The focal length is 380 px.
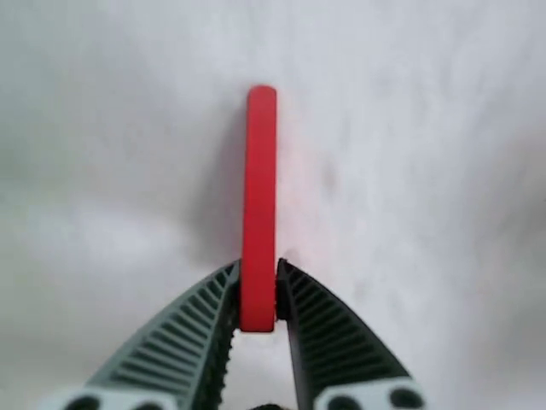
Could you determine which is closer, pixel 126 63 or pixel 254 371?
pixel 126 63

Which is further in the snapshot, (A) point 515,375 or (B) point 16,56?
(A) point 515,375

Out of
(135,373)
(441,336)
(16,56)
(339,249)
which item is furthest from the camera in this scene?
(441,336)

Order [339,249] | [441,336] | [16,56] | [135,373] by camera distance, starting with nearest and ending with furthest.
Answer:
[135,373] → [16,56] → [339,249] → [441,336]

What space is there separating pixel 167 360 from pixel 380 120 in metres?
0.088

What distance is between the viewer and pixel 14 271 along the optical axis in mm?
143

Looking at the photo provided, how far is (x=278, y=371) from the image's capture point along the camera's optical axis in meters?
0.170

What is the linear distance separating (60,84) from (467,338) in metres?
0.176

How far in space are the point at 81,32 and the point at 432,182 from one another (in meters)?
0.114

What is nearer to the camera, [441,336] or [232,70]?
[232,70]

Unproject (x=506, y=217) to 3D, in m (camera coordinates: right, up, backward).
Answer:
(0.081, -0.004, -0.135)

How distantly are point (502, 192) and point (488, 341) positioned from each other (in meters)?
0.071

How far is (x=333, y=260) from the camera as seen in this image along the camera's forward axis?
0.467 feet

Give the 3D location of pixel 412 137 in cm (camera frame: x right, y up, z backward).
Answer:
(4.3, 2.1, -12.1)

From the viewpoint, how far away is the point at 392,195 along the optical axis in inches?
5.13

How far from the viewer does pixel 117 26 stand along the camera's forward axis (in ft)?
0.341

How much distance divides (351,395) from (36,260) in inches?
4.81

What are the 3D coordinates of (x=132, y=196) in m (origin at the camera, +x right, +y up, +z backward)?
(-0.047, 0.003, -0.128)

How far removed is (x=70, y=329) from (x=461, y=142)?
162 mm

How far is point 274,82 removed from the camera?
0.367ft

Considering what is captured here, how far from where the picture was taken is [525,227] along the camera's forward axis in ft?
0.450

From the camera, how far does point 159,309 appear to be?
15.2 cm

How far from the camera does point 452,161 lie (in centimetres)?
12.5
